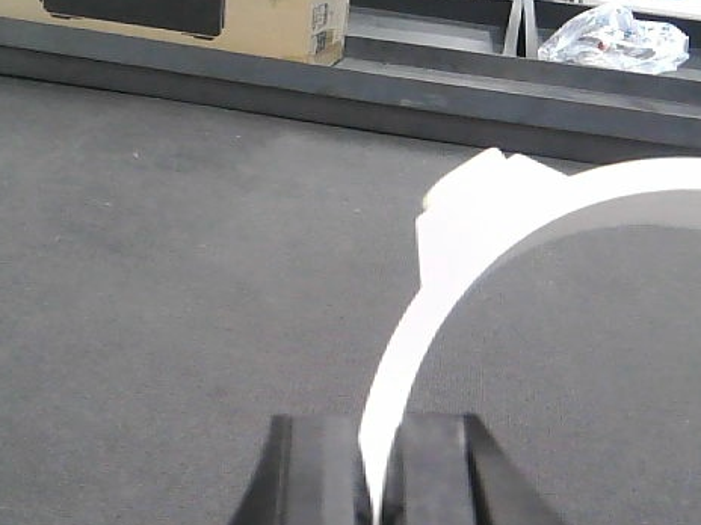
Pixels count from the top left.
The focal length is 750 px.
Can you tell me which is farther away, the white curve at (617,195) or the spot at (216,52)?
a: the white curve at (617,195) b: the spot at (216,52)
b
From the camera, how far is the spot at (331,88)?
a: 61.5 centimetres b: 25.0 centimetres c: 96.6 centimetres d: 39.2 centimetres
c
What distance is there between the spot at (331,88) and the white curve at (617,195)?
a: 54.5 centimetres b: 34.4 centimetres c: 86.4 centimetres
c
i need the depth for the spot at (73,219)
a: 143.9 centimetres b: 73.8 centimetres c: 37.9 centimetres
b
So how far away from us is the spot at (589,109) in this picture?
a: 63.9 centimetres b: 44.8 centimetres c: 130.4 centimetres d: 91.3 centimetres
d
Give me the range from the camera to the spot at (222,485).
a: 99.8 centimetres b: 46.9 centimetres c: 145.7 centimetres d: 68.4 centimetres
b
